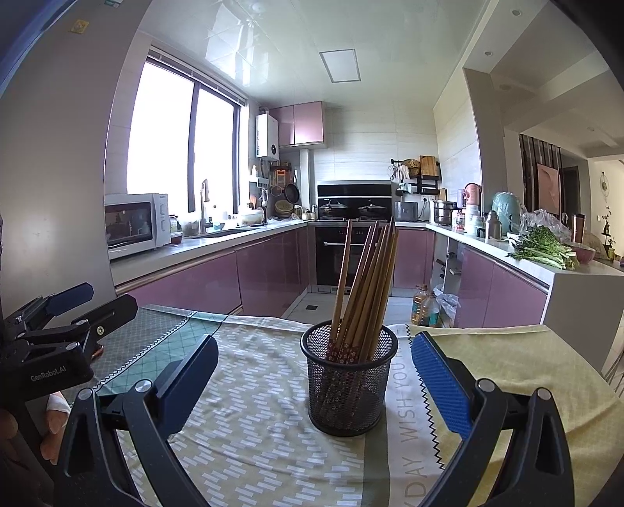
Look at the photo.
Input: How far is the white microwave seen at (135, 224) from the spot at pixel (302, 143)? Report lengths in inches.
Output: Approximately 88.8 inches.
Input: Of the spot at pixel (360, 425) and the spot at pixel (342, 469), which has the smaller depth?
Output: The spot at pixel (342, 469).
Input: Quick one: the spot at pixel (389, 438) or the white microwave seen at (135, 224), which is farther out from the camera?
Output: The white microwave seen at (135, 224).
Input: Between the spot at pixel (229, 223) and the spot at pixel (342, 469), how far is it? Report lengths in inches.
Output: Approximately 80.6 inches.
Input: Distance of the spot at pixel (229, 223) from camera < 170 inches? (Y/N)
Output: Y.
Input: depth of the spot at pixel (302, 143)
Report lengths in inches.
Output: Approximately 98.9 inches.
Input: Tell me the distance from the camera to the spot at pixel (449, 392). Report lengths in inches.
Output: Approximately 2.8 inches.
